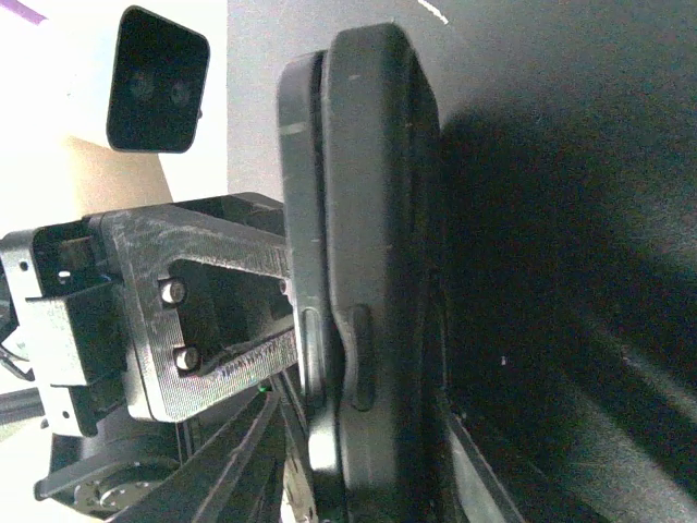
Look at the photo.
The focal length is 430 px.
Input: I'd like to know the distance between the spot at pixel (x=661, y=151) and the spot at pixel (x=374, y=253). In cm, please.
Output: Best guess: 5.6 centimeters.
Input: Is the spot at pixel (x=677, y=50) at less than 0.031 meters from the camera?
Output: No
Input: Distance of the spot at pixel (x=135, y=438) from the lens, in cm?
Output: Roughly 27.4 centimeters.
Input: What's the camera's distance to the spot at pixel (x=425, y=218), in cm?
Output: Estimated at 8.0 centimeters.
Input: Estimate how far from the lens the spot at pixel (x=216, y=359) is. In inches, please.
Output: 5.4 inches, roughly.
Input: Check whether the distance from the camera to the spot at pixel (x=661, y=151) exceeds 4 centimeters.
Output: Yes
